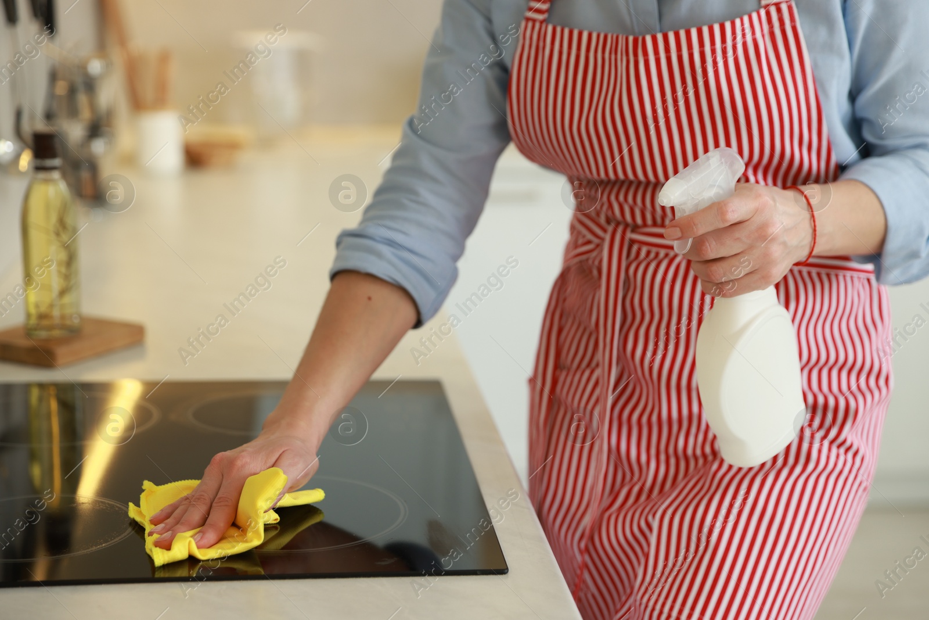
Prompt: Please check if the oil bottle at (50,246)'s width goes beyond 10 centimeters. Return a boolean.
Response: False

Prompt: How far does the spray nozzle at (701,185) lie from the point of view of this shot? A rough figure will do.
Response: 109 centimeters, roughly.

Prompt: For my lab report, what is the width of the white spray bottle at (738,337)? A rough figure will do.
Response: 8 centimeters wide.

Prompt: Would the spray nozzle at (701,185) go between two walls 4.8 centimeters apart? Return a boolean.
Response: True

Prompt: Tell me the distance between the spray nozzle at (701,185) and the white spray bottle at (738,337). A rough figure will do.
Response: Approximately 13 centimeters.

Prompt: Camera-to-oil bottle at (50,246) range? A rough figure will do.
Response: Approximately 160 centimeters.

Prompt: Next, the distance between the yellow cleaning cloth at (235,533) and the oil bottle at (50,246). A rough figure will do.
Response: ~64 centimeters

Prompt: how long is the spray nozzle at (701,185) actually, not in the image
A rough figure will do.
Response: My estimate is 9 centimeters.

